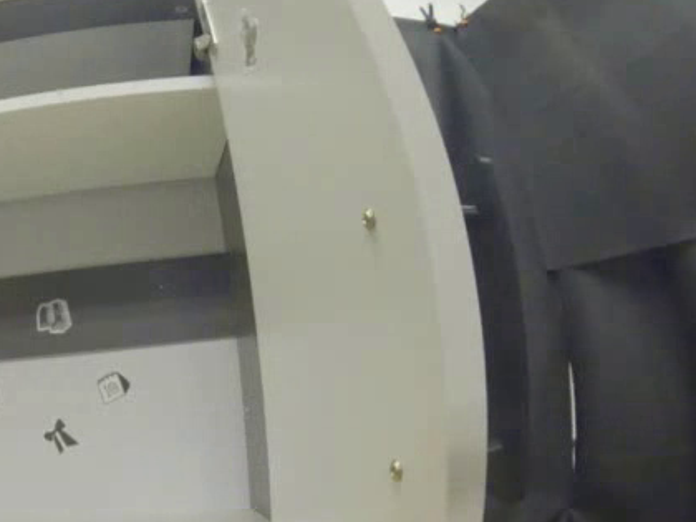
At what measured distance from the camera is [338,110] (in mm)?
212

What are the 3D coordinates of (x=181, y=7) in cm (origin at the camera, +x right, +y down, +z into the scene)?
(-14.7, -32.3, 51.0)

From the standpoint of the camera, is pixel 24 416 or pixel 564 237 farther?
pixel 564 237

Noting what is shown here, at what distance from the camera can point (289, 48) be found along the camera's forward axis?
0.251 metres

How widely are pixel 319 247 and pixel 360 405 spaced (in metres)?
0.086

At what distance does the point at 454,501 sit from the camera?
0.151 meters

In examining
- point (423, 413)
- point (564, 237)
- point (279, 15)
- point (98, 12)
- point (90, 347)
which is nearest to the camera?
point (423, 413)

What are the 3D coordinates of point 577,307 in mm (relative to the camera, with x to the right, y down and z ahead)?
(500, 81, 1057)

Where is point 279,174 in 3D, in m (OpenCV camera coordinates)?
(-0.038, -0.057, 0.309)

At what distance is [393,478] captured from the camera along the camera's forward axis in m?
0.185

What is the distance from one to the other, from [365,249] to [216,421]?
1.644 feet

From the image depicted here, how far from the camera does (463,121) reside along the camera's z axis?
1.160m

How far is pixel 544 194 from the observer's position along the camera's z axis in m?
1.101

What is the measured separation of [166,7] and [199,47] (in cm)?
11.9

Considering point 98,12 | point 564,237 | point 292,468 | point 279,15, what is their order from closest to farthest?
point 279,15
point 292,468
point 98,12
point 564,237

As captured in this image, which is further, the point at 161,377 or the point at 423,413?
the point at 161,377

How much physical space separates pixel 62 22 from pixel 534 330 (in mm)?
1009

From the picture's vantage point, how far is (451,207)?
0.169m

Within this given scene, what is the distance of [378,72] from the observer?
174mm

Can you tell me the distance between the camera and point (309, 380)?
291 mm

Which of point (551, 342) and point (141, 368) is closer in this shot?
point (141, 368)

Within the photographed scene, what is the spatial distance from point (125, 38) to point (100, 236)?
0.284 meters

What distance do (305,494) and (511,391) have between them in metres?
0.789
